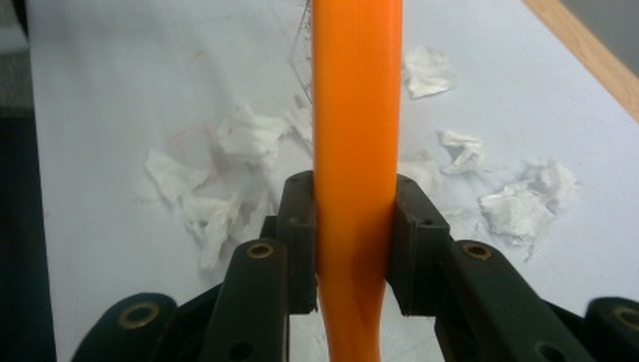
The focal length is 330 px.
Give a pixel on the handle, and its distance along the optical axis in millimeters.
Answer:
[356, 113], 82 millimeters

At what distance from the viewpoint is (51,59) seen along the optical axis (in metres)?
0.248

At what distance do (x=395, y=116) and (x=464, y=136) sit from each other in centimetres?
22.0

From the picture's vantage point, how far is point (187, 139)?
23.5cm

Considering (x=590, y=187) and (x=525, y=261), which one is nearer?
(x=525, y=261)

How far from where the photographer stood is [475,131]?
28.3cm

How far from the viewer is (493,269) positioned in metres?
0.065

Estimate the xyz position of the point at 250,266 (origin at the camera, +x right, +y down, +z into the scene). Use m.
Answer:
(-0.014, 0.017, 0.066)

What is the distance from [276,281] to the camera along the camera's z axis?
62 millimetres

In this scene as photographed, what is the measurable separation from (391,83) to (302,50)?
0.235 m

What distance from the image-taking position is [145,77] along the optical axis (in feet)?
0.834

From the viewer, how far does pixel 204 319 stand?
66 mm

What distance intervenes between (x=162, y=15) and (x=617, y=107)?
0.443 m

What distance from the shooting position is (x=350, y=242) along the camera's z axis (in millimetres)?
89

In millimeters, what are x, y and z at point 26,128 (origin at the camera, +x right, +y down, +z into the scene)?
(-200, -35, 222)

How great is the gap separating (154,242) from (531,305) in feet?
0.657

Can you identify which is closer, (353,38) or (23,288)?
(353,38)

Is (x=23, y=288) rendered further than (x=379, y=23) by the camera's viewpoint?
Yes
